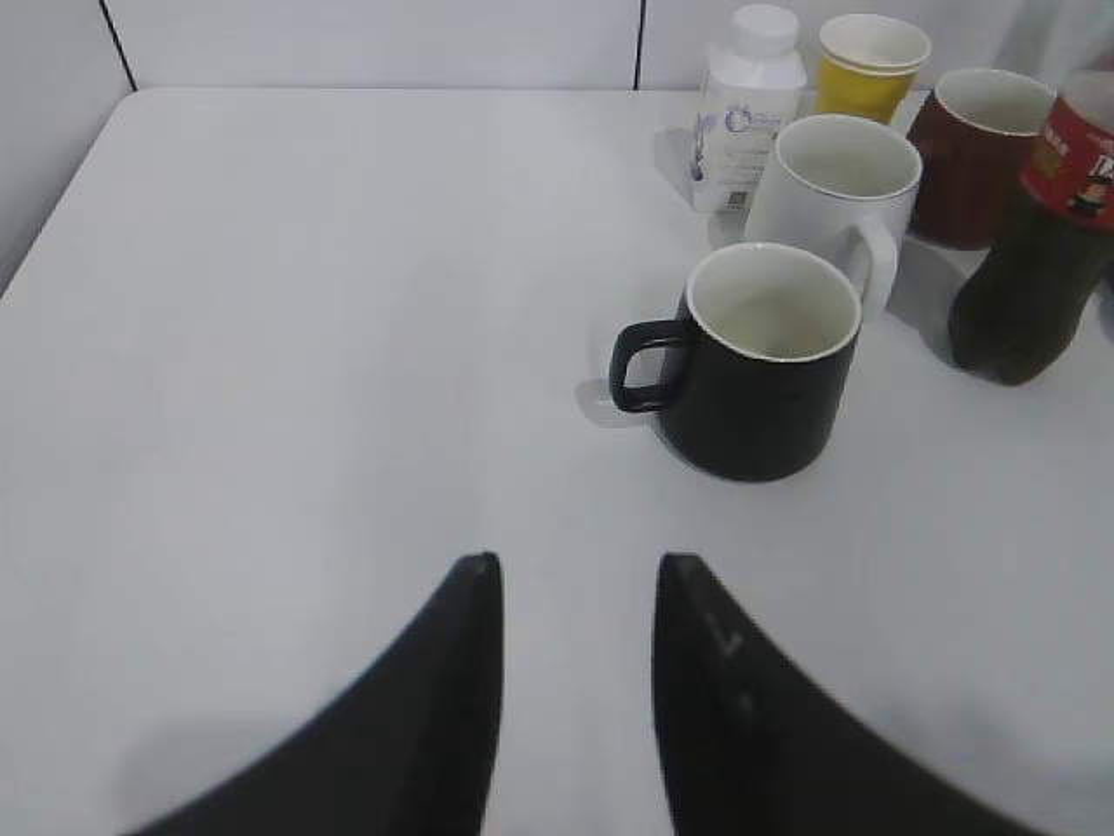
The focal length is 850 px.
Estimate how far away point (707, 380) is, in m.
0.390
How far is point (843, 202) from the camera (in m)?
0.447
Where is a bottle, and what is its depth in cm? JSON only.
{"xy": [756, 77], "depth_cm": 50.6}
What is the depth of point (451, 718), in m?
0.079
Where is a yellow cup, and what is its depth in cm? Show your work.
Pixel: (857, 91)
Edges: (819, 84), (906, 95)
Span in pixels = √((906 − 819)² + (95 − 84)²) = 88 px
Real span ≈ 5.6 cm
Depth = focal length × real span ÷ span in pixels = 850 × 5.6 ÷ 88 = 54.1 cm
